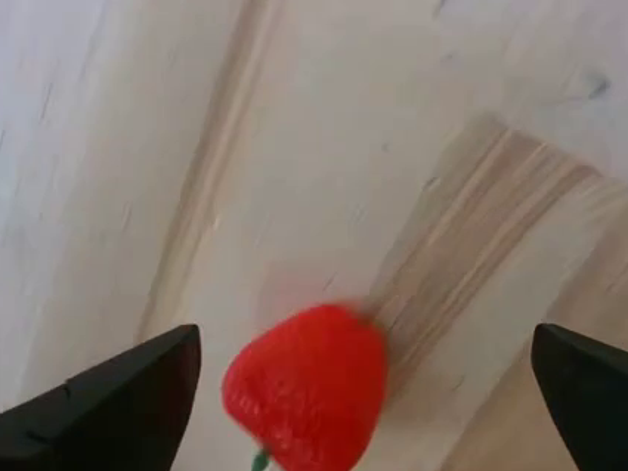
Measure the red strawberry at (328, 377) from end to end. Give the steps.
Physical size ≈ 4.0 cm
Opposite edges: (263, 443), (376, 330)
Size in pixels = √((376 - 263)² + (443 - 330)²) = 160 px
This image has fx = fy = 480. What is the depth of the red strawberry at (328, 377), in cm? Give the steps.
Distance = focal length · physical size / size in pixels = 480 · 4.0 / 160 = 12.0 cm
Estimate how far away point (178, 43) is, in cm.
11.6
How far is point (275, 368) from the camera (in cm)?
11.2
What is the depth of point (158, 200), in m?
0.131
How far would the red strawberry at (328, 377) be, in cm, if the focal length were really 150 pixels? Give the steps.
Distance = focal length · physical size / size in pixels = 150 · 4.0 / 160 = 3.8 cm
